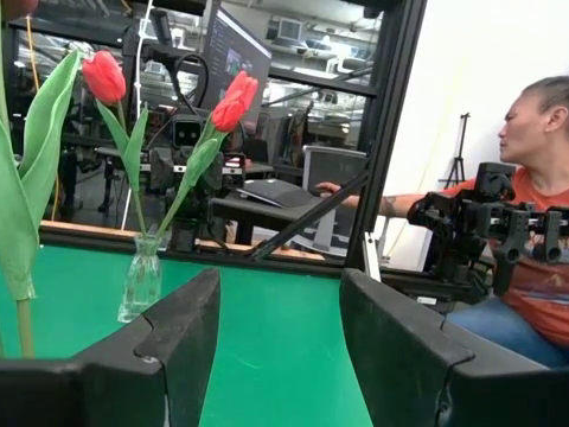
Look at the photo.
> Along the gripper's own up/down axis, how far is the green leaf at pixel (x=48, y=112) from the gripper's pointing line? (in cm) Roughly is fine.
4 up
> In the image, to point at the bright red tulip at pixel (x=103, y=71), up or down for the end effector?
up
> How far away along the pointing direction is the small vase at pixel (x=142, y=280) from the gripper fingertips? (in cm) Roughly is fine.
35
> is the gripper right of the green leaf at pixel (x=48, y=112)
Yes
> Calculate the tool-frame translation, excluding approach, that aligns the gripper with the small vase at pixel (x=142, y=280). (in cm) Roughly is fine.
15 left; 19 down
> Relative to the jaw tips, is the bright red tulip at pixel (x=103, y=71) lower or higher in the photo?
Higher
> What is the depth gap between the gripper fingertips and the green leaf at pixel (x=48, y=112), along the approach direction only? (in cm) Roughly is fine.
5
